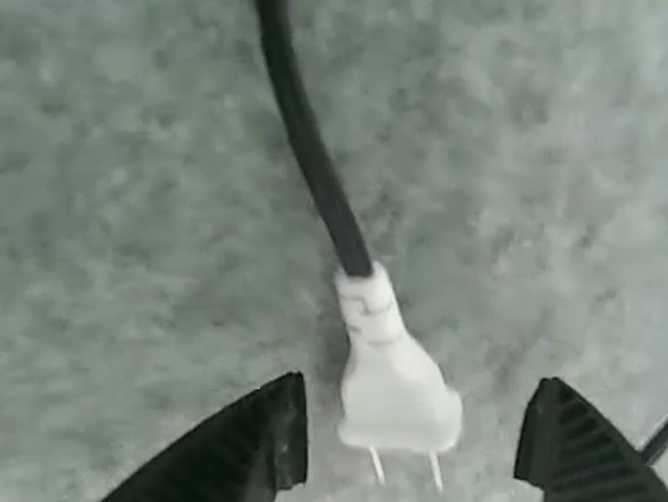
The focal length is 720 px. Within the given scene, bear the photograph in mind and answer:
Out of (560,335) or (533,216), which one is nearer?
(533,216)

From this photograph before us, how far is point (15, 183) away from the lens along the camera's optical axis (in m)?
0.110

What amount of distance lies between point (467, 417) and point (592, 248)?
0.216 feet

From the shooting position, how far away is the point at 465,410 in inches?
8.48

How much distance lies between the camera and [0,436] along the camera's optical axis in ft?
0.472

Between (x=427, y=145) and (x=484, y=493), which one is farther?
(x=484, y=493)

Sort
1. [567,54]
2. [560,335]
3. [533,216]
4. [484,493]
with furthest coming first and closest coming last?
[484,493], [560,335], [533,216], [567,54]

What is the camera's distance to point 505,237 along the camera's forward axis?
165mm

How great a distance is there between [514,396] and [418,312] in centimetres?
7.2

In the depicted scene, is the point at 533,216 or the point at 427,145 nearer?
the point at 427,145

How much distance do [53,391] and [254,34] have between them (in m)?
0.082

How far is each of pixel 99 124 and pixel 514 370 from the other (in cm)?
14.7

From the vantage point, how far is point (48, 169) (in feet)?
0.362

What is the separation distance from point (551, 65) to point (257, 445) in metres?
0.086

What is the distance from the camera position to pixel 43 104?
103mm

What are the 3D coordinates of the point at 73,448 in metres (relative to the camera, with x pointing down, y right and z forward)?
(0.043, -0.056, 0.155)

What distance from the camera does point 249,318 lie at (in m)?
0.150

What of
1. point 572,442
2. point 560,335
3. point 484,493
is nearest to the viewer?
point 572,442

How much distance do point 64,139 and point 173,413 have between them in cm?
7.5

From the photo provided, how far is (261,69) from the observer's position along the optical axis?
0.111 metres

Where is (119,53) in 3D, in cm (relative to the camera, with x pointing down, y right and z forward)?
(-2.8, -3.0, 10.2)

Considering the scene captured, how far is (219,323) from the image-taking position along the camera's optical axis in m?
0.148

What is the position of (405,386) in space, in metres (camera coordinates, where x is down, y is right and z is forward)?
(0.033, 0.018, 0.177)
